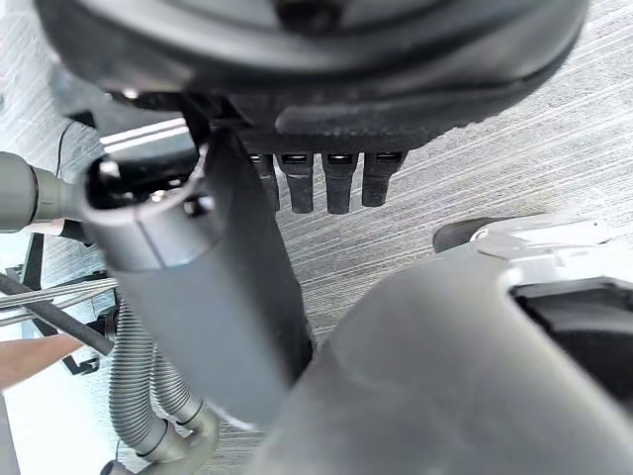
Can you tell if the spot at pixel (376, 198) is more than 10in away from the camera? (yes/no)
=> no
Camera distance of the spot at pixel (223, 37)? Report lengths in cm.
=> The spot at pixel (223, 37) appears at a camera distance of 3.8cm.
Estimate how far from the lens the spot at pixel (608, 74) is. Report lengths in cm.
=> The camera is separated from the spot at pixel (608, 74) by 49.4cm.
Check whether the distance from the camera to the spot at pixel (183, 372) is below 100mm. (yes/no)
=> yes
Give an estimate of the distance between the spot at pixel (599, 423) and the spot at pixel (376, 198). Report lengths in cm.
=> In the real scene, the spot at pixel (599, 423) and the spot at pixel (376, 198) are separated by 11.9cm, point to point.
